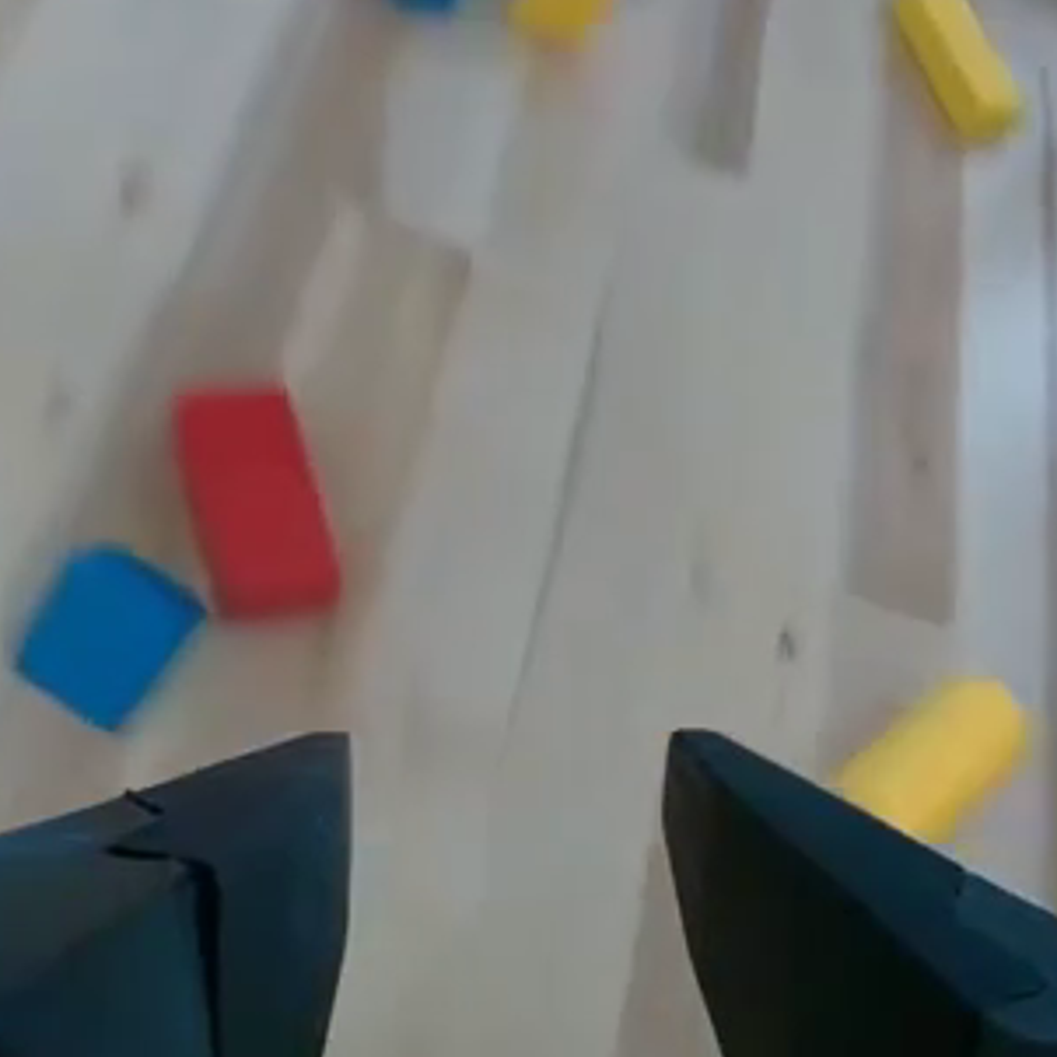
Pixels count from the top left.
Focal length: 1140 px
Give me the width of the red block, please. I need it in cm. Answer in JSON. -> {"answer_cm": 3}
